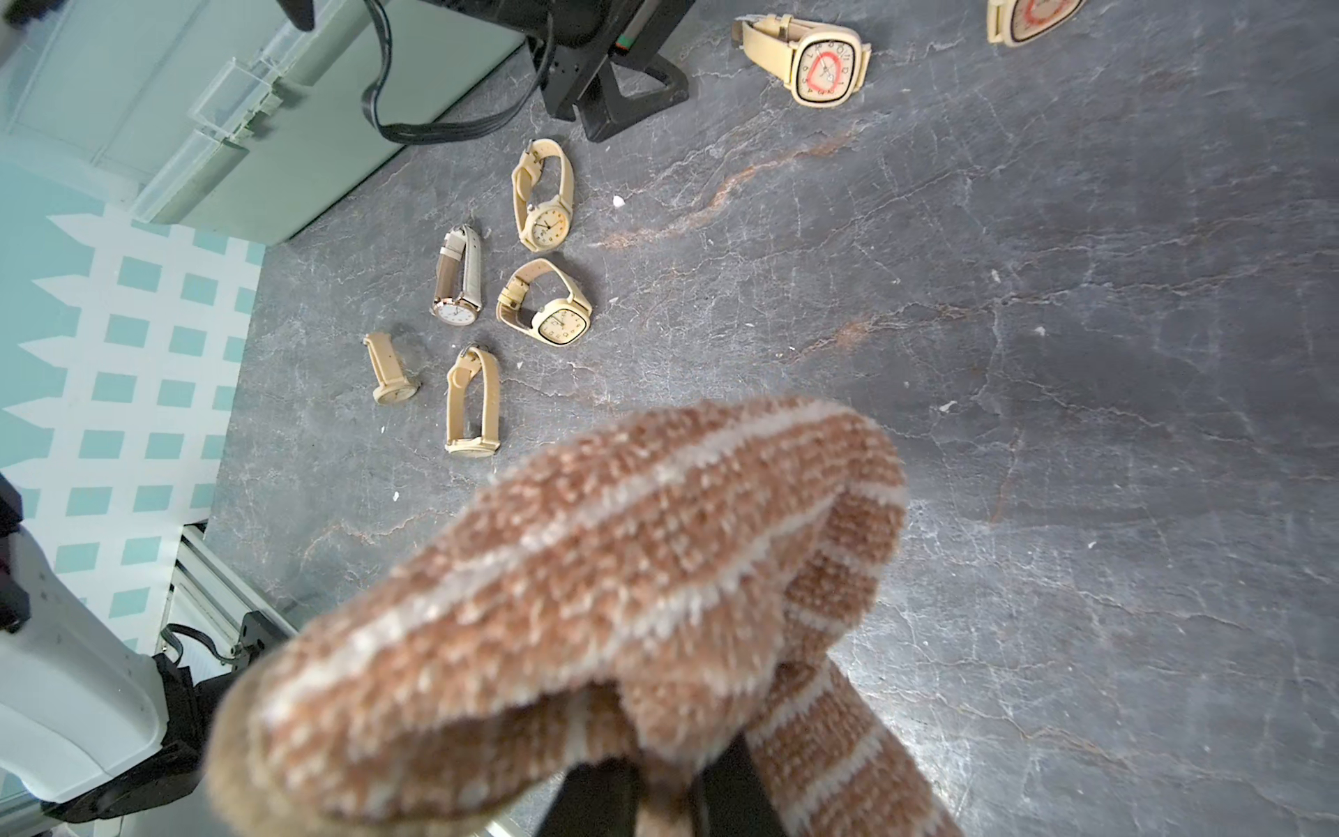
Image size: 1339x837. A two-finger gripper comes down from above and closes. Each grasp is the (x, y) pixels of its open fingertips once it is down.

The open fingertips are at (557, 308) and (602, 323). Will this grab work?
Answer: Yes

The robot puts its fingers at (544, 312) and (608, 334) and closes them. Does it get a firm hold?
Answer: Yes

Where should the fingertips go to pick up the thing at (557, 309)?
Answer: [[531, 311], [605, 350]]

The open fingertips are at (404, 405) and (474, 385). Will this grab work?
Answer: No

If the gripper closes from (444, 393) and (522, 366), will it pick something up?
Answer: Yes

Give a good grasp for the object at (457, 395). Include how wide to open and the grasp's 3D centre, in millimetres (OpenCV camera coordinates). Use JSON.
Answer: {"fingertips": [[473, 462], [485, 337]], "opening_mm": 90, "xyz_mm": [-137, -6, 360]}

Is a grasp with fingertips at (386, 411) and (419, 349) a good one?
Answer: Yes

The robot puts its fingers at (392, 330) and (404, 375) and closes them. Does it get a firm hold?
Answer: No

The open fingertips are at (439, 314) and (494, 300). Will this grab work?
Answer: Yes

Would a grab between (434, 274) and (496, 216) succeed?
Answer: Yes

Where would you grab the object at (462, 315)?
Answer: [[454, 333], [475, 221]]

